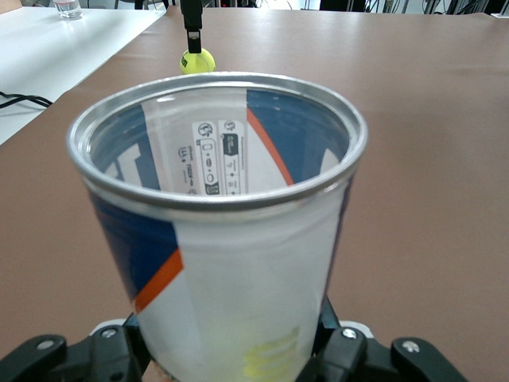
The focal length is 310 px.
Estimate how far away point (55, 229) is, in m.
0.327
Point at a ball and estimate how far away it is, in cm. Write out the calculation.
Position in the image: (193, 63)
Edge pixels: (180, 62), (213, 59)
Span in pixels = √((213 - 180)² + (62 - 59)²) = 33 px
Physical span ≈ 6.0 cm
Depth = focal length × physical span / span in pixels = 310 × 6.0 / 33 = 56.4 cm
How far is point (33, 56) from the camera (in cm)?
74.4
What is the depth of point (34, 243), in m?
0.313
